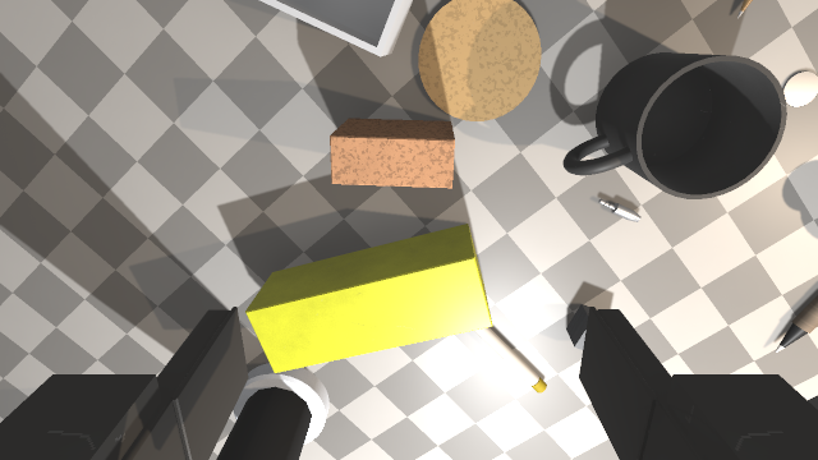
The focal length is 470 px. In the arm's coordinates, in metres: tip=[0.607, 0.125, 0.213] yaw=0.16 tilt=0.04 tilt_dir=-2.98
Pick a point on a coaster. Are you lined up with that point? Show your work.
Coaster: pixel (479, 58)
Spot straight below the gripper: (427, 140)
Offset right in the picture ≈ 0.037 m
Offset up in the picture ≈ 0.046 m
Picture right, in the arm's axes = (cos(yaw), sin(yaw)) = (cos(0.16), sin(0.16)) = (0.987, 0.159)
Picture up, in the arm's axes = (-sin(yaw), cos(yaw)) = (-0.159, 0.987)
Move = offset right × picture right + offset up × picture up = 0.037 × (0.987, 0.159) + 0.046 × (-0.159, 0.987) = (0.029, 0.051) m
New position = tip + move = (0.607, 0.125) + (0.029, 0.051) = (0.636, 0.176) m
Length of the move = √(0.029² + 0.051²) = 0.059 m
Lined up (within 0.02 m)? 0.059 ≥ 0.02, so no
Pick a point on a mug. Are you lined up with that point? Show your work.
Mug: pixel (686, 123)
Spot straight below the gripper: (427, 140)
Offset right in the picture ≈ 0.191 m
Offset up in the picture ≈ 0.001 m
Picture right, in the arm's axes = (cos(yaw), sin(yaw)) = (cos(0.16), sin(0.16)) = (0.987, 0.159)
Picture up, in the arm's axes = (-sin(yaw), cos(yaw)) = (-0.159, 0.987)
Move = offset right × picture right + offset up × picture up = 0.191 × (0.987, 0.159) + 0.001 × (-0.159, 0.987) = (0.188, 0.031) m
New position = tip + move = (0.607, 0.125) + (0.188, 0.031) = (0.795, 0.156) m
Length of the move = √(0.188² + 0.031²) = 0.191 m
Lined up (within 0.02 m)? 0.191 ≥ 0.02, so no
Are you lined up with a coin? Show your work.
Coin: pixel (800, 88)
Spot straight below the gripper: (427, 140)
Offset right in the picture ≈ 0.265 m
Offset up in the picture ≈ 0.025 m
Picture right, in the arm's axes = (cos(yaw), sin(yaw)) = (cos(0.16), sin(0.16)) = (0.987, 0.159)
Picture up, in the arm's axes = (-sin(yaw), cos(yaw)) = (-0.159, 0.987)
Move = offset right × picture right + offset up × picture up = 0.265 × (0.987, 0.159) + 0.025 × (-0.159, 0.987) = (0.258, 0.067) m
New position = tip + move = (0.607, 0.125) + (0.258, 0.067) = (0.865, 0.192) m
Length of the move = √(0.258² + 0.067²) = 0.267 m
Lined up (within 0.02 m)? 0.267 ≥ 0.02, so no
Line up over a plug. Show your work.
Plug: pixel (621, 211)
Spot straight below the gripper: (427, 140)
Offset right in the picture ≈ 0.153 m
Offset up in the picture ≈ -0.068 m
Picture right, in the arm's axes = (cos(yaw), sin(yaw)) = (cos(0.16), sin(0.16)) = (0.987, 0.159)
Picture up, in the arm's axes = (-sin(yaw), cos(yaw)) = (-0.159, 0.987)
Move = offset right × picture right + offset up × picture up = 0.153 × (0.987, 0.159) + (-0.068) × (-0.159, 0.987) = (0.162, -0.043) m
New position = tip + move = (0.607, 0.125) + (0.162, -0.043) = (0.769, 0.082) m
Length of the move = √(0.162² + (-0.043)²) = 0.168 m
Lined up before the move (within 0.02 m)? 0.168 ≥ 0.02, so no
